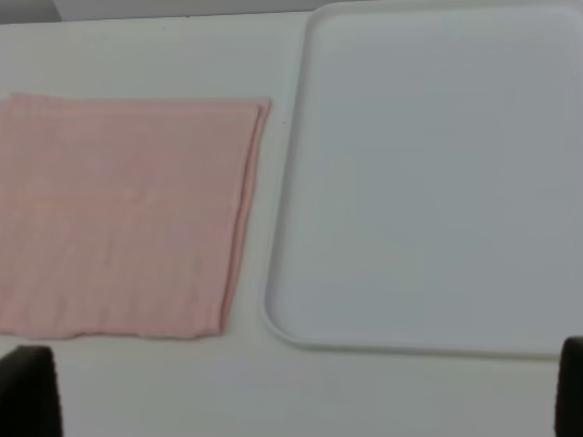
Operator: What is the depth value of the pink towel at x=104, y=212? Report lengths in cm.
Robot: 51.0
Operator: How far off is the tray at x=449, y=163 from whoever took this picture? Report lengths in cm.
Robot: 51.7
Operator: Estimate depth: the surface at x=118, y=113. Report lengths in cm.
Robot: 58.1
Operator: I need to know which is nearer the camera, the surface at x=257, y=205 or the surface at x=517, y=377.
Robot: surface at x=517, y=377
